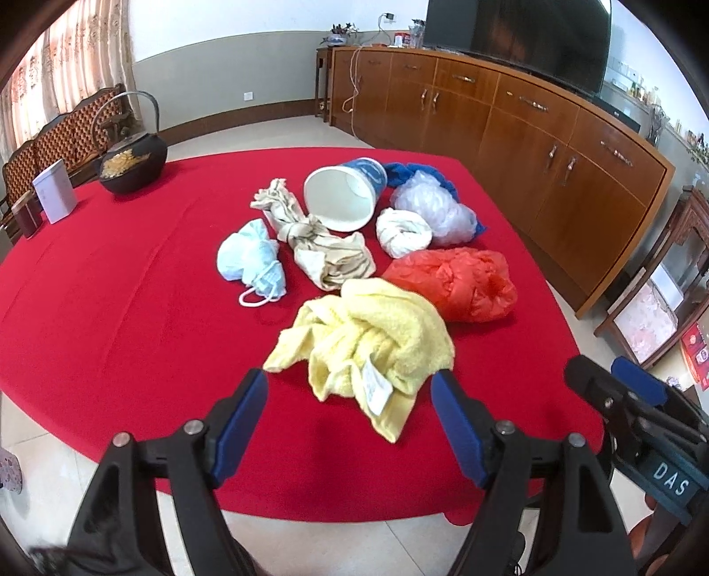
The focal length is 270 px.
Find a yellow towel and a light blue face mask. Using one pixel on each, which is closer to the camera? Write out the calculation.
Yellow towel: at (372, 346), depth ≈ 14.0 cm
Light blue face mask: at (252, 262), depth ≈ 19.6 cm
Depths: 14.0 < 19.6
Closer to the camera: yellow towel
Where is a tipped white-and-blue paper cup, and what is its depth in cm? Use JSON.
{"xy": [340, 200], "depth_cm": 25.0}
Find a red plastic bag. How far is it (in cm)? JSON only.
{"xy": [457, 284], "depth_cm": 17.3}
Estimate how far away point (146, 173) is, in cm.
33.4
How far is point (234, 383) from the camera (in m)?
0.164
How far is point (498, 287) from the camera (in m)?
0.186
